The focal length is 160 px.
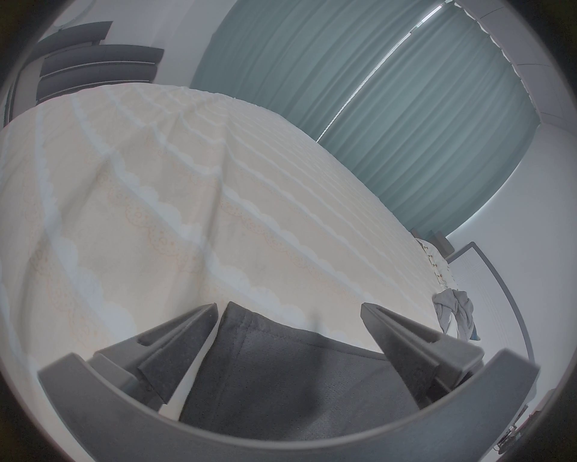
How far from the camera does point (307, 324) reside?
0.121 m

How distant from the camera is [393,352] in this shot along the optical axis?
53mm

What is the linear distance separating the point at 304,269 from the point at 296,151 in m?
0.402

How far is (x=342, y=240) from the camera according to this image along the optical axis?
24.8cm

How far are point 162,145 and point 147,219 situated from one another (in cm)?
12.1

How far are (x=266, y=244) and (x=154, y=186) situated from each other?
11.9 cm

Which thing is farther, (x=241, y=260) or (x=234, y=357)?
(x=241, y=260)

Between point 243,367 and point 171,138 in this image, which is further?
point 171,138

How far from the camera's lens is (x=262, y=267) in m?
0.132

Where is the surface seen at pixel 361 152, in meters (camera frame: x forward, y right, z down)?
(1.186, 0.640, -0.678)

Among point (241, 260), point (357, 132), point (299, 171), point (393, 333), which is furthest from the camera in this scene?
point (357, 132)

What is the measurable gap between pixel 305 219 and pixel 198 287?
163 millimetres

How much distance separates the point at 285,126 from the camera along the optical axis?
2.288 ft

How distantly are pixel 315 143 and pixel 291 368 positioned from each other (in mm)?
1028

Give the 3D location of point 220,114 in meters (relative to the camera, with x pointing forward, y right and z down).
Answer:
(0.316, -0.168, -0.293)

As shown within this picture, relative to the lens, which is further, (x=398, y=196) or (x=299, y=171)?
(x=398, y=196)

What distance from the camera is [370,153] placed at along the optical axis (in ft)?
3.827

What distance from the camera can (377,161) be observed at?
1.184 m

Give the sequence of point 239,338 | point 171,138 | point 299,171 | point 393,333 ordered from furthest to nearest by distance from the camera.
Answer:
point 299,171 → point 171,138 → point 239,338 → point 393,333

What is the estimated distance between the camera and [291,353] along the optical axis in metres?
0.090

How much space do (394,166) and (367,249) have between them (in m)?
1.320

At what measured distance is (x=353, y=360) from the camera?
10.8 centimetres

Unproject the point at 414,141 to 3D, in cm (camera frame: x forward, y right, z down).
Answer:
(97.9, 107.9, -76.1)
